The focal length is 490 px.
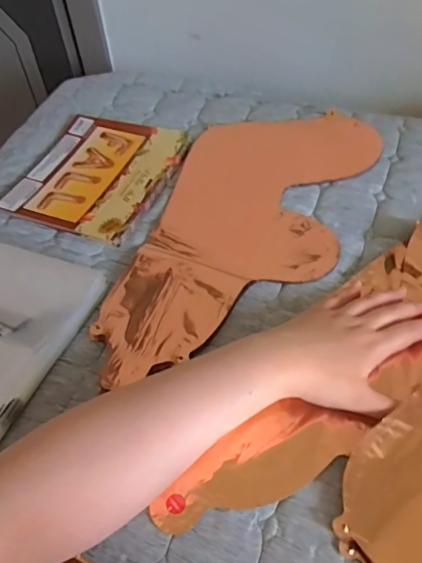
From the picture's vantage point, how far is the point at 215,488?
36.9 cm

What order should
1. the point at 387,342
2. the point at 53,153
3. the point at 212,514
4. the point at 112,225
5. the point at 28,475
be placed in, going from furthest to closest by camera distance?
the point at 53,153 > the point at 112,225 > the point at 387,342 > the point at 212,514 > the point at 28,475

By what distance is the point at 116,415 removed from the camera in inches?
13.76

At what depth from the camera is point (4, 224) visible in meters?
0.569

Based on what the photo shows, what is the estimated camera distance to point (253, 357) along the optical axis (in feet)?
1.234

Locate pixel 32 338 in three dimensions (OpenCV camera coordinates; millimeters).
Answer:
(-164, 54, 444)

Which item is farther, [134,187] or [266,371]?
[134,187]

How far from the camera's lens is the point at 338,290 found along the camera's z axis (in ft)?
1.573

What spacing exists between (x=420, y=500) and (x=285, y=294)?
22.0cm

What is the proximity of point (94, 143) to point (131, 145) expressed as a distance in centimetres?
4.8

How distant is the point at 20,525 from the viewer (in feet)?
0.993

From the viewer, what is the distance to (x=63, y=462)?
32.6 cm

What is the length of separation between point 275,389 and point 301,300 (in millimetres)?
130

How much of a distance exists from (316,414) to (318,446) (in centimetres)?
2.8

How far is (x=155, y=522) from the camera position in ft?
1.141

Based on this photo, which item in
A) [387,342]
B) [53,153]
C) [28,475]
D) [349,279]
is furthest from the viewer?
[53,153]

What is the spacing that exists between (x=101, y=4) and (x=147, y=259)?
2.066 ft

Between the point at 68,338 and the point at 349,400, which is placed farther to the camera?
the point at 68,338

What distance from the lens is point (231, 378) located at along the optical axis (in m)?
0.368

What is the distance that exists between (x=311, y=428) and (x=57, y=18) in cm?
88.9

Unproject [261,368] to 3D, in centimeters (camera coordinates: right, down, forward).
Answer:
(3.9, 6.7, 37.1)

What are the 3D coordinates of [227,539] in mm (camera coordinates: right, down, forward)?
(12, 190, 340)
